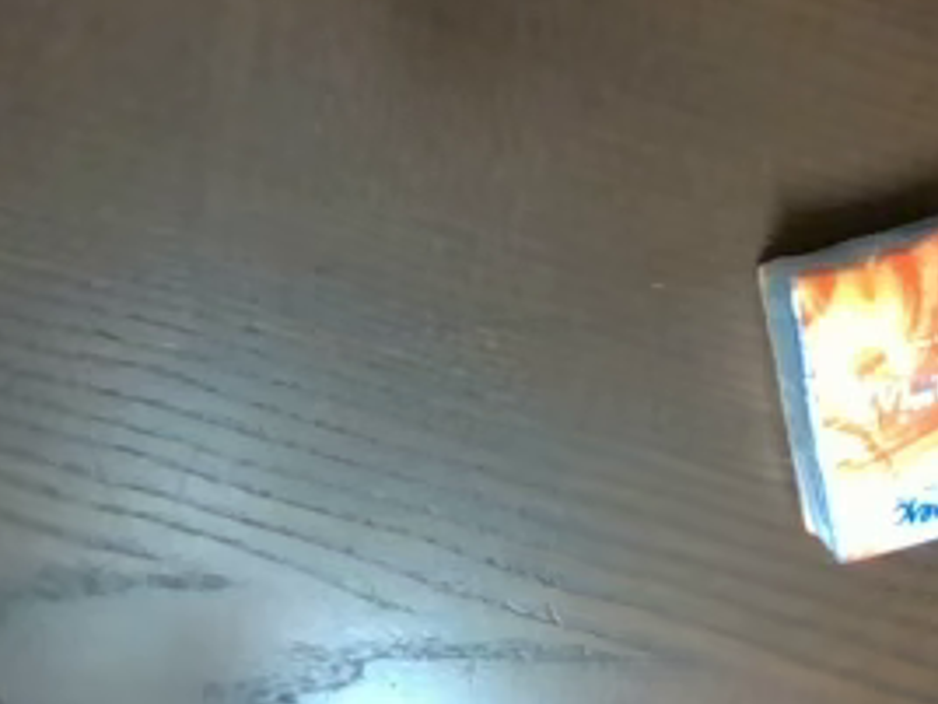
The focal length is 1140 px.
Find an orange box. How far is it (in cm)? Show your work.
Position in the image: (883, 306)
Opposite edges: (873, 238), (932, 537)
Size in pixels = √((932 − 873)² + (537 − 238)²) = 305 px
Actual size ≈ 7.4 cm
Distance = focal length × actual size / size in pixels = 1140 × 7.4 / 305 = 27.7 cm
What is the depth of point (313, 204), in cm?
26.8
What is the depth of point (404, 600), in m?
0.29
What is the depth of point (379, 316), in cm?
27.6
